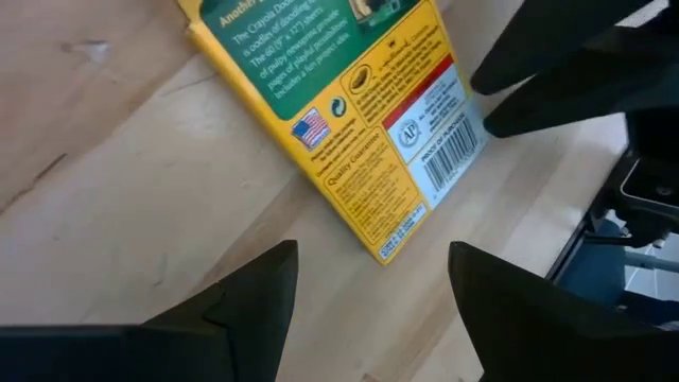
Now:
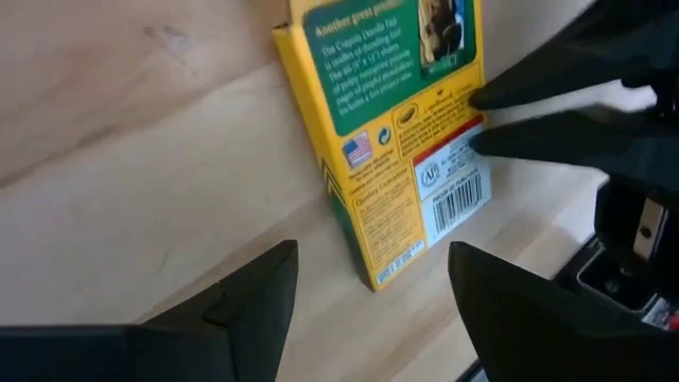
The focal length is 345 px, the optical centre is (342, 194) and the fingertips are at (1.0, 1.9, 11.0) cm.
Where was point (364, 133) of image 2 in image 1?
[313, 110]
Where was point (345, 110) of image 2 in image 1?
[281, 93]
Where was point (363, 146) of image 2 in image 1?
[317, 125]
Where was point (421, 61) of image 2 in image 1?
[355, 17]
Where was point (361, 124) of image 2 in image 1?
[306, 102]
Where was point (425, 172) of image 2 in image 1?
[403, 132]
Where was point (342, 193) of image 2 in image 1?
[310, 176]
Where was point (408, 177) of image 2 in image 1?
[383, 143]
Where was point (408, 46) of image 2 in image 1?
[335, 5]
